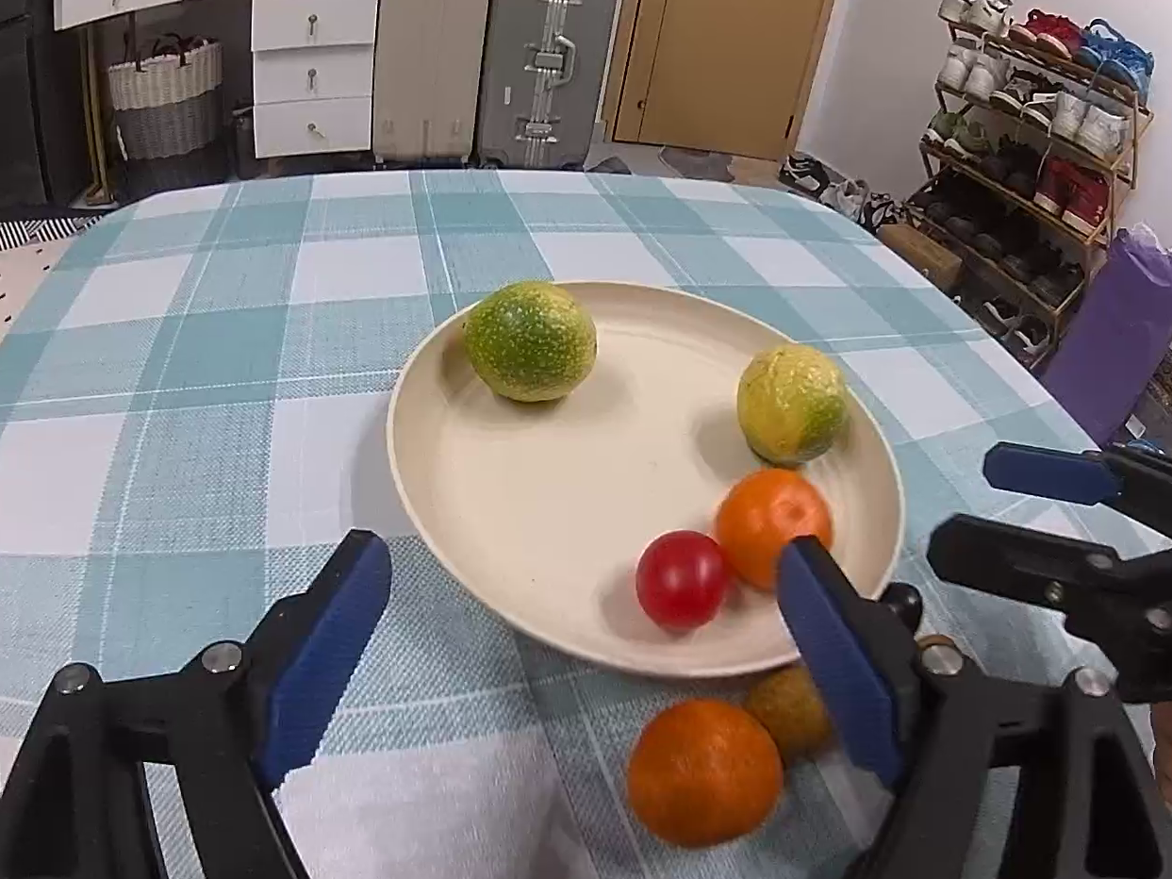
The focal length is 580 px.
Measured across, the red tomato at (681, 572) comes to 34 mm.
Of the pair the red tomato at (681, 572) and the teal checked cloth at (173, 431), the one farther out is the teal checked cloth.
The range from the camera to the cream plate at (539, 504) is 246 mm.
